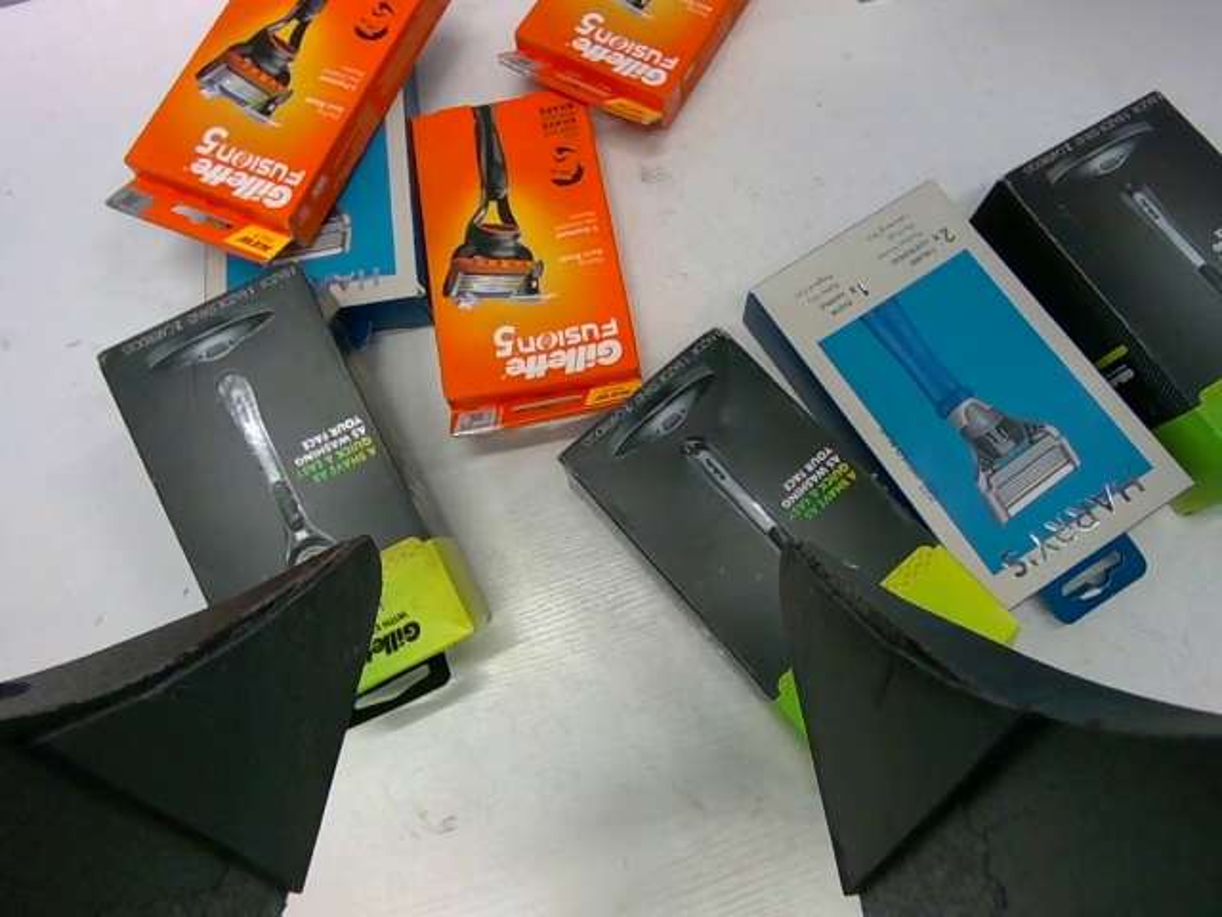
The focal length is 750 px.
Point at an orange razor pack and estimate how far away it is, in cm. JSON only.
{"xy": [631, 58], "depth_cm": 41.6}
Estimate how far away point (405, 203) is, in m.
0.394
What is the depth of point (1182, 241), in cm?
34.2
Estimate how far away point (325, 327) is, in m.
0.324
